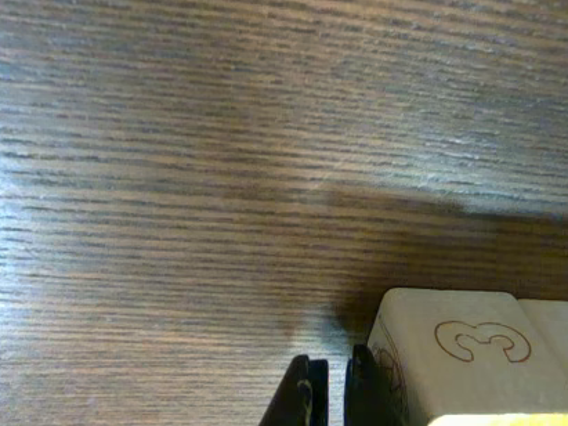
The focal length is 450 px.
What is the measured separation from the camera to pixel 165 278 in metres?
0.09

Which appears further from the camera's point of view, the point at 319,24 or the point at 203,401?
the point at 203,401

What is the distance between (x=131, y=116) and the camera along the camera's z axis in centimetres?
7.3

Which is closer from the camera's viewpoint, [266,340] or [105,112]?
[105,112]

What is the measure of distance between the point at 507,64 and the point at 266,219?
0.160 ft

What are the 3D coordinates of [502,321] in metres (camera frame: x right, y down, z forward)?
(0.044, 0.022, 0.087)

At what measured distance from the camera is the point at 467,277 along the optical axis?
3.66 inches

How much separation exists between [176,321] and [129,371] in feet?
0.06

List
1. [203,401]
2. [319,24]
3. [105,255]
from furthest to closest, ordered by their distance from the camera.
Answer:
[203,401] → [105,255] → [319,24]

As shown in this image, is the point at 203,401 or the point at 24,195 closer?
the point at 24,195

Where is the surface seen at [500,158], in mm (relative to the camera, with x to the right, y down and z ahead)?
(39, -10, 79)

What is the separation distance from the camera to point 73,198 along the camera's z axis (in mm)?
81

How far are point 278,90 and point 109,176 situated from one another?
0.03 metres

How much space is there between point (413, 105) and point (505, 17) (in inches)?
0.73

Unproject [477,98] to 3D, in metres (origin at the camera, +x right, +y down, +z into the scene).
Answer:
(0.032, -0.019, 0.073)

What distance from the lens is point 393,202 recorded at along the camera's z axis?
0.08 m

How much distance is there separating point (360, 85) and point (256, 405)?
0.270 feet

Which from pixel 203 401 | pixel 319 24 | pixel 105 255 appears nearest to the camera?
pixel 319 24

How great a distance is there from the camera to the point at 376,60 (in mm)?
69

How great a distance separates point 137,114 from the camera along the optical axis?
0.238 ft

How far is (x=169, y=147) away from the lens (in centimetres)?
7.6

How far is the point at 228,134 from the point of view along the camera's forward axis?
7.5 cm

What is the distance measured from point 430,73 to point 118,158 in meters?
0.05
